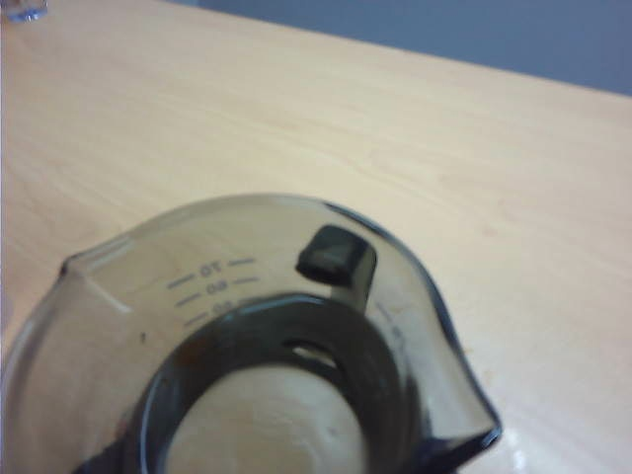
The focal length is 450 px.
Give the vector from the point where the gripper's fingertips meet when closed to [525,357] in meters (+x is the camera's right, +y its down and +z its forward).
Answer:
(0.122, 0.031, 0.155)

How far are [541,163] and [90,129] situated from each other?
0.421m

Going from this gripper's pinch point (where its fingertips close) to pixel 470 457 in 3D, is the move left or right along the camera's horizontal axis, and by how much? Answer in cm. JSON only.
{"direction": "right", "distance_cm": 8.1}

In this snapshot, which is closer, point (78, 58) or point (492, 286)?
point (492, 286)

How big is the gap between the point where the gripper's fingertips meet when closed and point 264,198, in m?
0.281

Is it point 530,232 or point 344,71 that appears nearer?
point 530,232

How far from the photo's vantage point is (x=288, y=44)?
1.840 ft

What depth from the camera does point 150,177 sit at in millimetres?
390

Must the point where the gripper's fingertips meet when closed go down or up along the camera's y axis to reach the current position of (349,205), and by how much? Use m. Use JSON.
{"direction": "up", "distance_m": 0.060}

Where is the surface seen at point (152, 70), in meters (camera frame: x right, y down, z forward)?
(-0.201, -0.196, 0.535)

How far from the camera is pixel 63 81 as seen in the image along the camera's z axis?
0.533 m

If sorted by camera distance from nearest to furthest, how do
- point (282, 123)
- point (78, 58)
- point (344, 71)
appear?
point (282, 123) < point (344, 71) < point (78, 58)

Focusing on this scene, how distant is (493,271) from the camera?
295 millimetres

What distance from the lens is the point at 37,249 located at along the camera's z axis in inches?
13.34

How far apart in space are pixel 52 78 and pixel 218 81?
8.25 inches

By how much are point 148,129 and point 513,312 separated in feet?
1.205

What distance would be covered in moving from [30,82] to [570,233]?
595mm

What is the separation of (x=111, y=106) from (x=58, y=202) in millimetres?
155

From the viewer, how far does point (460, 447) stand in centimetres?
22.3

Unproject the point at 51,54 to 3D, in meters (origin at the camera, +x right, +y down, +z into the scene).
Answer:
(-0.354, -0.237, 0.590)

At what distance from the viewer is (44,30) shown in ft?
2.151

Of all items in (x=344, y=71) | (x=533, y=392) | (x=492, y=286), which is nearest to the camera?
(x=533, y=392)

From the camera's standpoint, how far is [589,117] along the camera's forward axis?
407mm

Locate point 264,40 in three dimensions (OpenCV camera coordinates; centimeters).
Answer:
(-7.3, -24.7, 57.3)

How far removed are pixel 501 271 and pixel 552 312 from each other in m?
0.039

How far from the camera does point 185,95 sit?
48.9 cm

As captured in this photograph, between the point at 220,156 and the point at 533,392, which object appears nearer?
the point at 533,392
